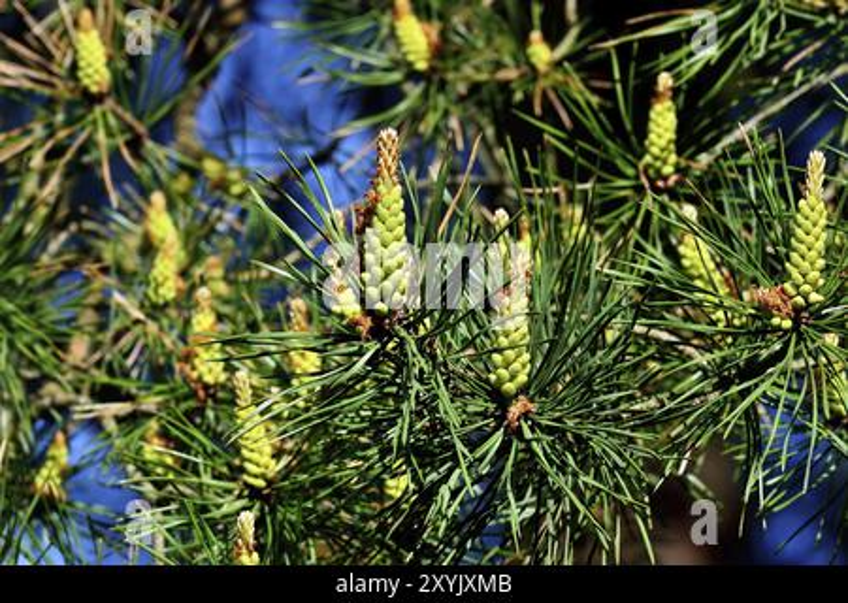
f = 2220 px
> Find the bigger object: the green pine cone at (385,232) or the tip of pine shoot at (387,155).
The green pine cone.
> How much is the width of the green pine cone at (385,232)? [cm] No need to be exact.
~1 cm.
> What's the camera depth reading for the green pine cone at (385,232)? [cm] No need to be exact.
~55 cm.
